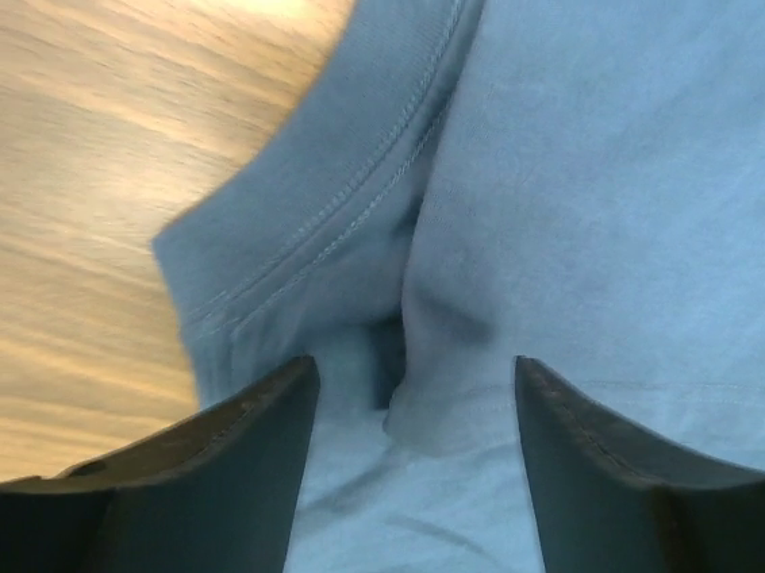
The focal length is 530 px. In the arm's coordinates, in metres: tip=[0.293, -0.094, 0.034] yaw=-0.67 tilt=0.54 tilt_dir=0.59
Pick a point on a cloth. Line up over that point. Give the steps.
Cloth: pixel (599, 177)
Where the gripper would land: (410, 350)
Offset right in the image ≈ 0.056 m
Offset up in the image ≈ 0.048 m
Image right, in the arm's axes = (cos(yaw), sin(yaw)) = (cos(-0.67), sin(-0.67)) = (0.784, -0.621)
Image up, in the arm's axes = (-sin(yaw), cos(yaw)) = (0.621, 0.784)
Move = offset right × image right + offset up × image up = 0.056 × (0.784, -0.621) + 0.048 × (0.621, 0.784) = (0.074, 0.003) m
Goal = tip + move = (0.293, -0.094) + (0.074, 0.003) = (0.367, -0.091) m
Length of the move = √(0.074² + 0.003²) = 0.074 m
Lined up before moving (within 0.02 m)? 0.074 ≥ 0.02, so no
